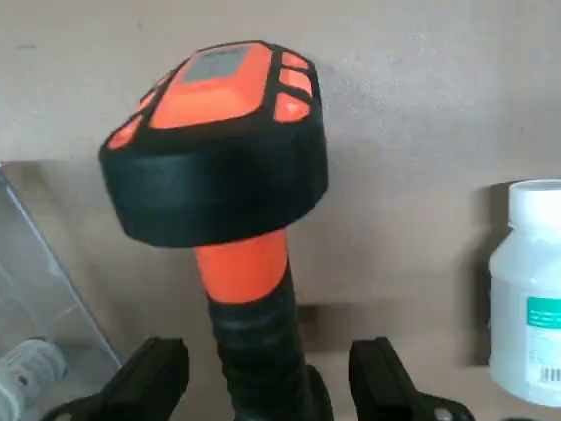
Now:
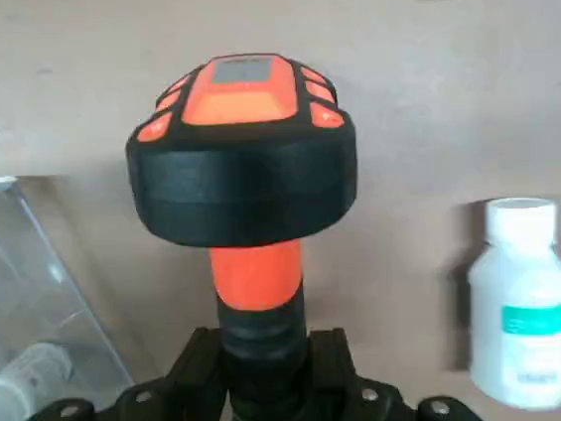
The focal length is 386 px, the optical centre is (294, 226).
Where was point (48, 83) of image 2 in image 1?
[32, 60]
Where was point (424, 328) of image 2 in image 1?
[439, 321]
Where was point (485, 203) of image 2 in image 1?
[508, 184]
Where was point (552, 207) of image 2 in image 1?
out of view
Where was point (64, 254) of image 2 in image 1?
[54, 245]
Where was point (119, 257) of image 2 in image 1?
[113, 248]
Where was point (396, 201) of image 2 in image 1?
[409, 184]
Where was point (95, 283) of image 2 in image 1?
[88, 276]
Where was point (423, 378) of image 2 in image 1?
[438, 375]
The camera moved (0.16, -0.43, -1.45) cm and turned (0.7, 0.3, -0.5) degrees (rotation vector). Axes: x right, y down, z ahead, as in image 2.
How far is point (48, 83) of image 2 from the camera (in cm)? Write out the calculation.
In image 1: (32, 60)
Lens distortion: small
Without the rotation = (32, 60) rotated by (-0.7, -0.3, 0.5) degrees = (32, 63)
Parallax in y = 63 - 83 = -20 px
Pixels from centre = 63 - 226 = -163 px
Depth = (focal length · move down - pixels from centre · move ahead) / parallax = (386 · (-0.43) - (-163) · (-1.45)) / (-20) = (-165.98 - 236.35) / (-20) = -402.33 / (-20) = 20.1 cm
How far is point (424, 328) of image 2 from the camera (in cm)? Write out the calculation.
In image 1: (439, 321)
Lens distortion: small
Without the rotation = (439, 321) rotated by (-0.7, -0.3, 0.5) degrees = (436, 327)
Parallax in x = 436 - 424 = 12 px
Pixels from centre = 436 - 294 = 142 px
Depth = (focal length · move right - pixels from centre · move ahead) / parallax = (386 · 0.16 - 142 · (-1.45)) / 12 = (61.76 - (-205.9)) / 12 = 267.66 / 12 = 22.3 cm
